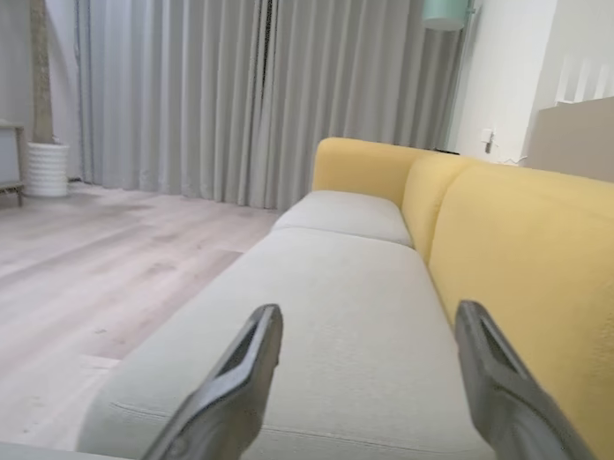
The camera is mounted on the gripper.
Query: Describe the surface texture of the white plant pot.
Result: Horizontal ridges
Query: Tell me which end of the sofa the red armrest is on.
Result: The armrest is yellow, not red, and it is at the far end of the sofa.
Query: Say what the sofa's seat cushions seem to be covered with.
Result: Woven fabric
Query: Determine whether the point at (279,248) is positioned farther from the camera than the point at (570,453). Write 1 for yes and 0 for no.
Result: 1
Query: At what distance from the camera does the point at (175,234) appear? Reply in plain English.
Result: Looks like 2.66 m.
